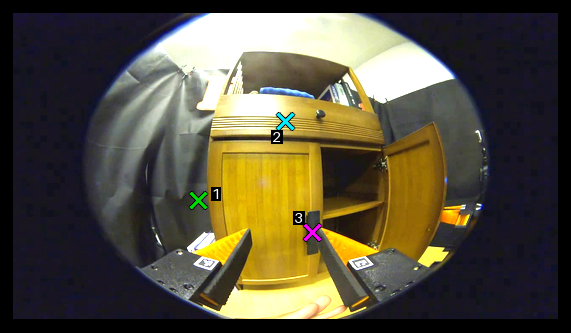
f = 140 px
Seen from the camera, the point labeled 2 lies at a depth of 312 millimetres.
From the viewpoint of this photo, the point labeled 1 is 584 millimetres away.
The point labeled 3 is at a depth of 270 millimetres.
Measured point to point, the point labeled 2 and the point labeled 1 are 613 millimetres apart.
